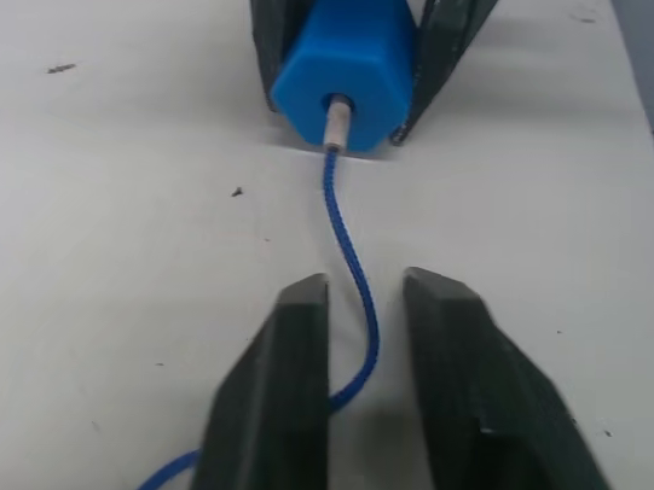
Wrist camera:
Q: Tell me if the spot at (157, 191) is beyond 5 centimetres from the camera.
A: yes
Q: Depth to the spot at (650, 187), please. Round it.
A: 12 centimetres
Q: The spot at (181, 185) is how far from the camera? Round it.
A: 12 centimetres
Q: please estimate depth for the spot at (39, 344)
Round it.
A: 10 centimetres
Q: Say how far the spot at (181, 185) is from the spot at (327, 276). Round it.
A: 5 centimetres
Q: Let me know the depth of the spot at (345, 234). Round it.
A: 11 centimetres
